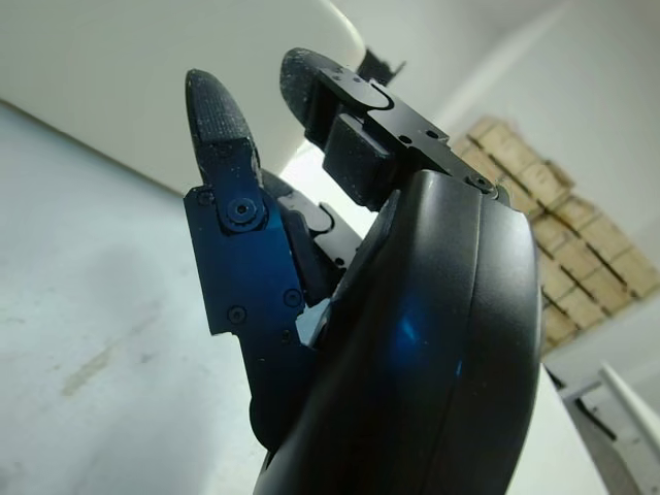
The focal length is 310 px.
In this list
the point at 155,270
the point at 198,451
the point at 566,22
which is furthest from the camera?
the point at 566,22

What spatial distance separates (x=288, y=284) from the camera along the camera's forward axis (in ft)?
0.24

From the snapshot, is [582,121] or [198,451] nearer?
[198,451]

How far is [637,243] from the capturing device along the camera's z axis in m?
3.02

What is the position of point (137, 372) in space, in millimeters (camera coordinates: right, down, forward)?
(-85, 61, 145)

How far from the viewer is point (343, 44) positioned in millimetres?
193

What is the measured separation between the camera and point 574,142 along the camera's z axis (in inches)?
118.33

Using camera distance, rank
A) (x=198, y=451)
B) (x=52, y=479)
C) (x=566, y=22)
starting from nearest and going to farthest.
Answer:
1. (x=52, y=479)
2. (x=198, y=451)
3. (x=566, y=22)

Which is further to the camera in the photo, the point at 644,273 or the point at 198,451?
the point at 644,273

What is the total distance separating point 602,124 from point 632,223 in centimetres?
102.6

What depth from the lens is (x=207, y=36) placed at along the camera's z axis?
0.613 ft

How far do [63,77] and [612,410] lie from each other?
14.882 feet

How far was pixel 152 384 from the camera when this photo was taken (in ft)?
0.48

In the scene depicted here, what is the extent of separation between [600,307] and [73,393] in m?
4.35

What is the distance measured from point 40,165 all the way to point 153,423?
0.553 feet

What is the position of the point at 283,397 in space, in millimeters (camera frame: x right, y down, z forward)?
(-8, 35, 70)

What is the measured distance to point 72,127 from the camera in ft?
0.68

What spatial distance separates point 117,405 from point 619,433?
4555mm

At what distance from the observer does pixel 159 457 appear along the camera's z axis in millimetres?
128

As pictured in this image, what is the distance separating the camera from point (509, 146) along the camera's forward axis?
10.410 feet

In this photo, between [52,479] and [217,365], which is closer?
[52,479]

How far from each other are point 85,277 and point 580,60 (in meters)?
4.10

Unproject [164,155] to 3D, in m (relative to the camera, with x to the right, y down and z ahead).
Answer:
(-0.113, -0.063, 0.226)
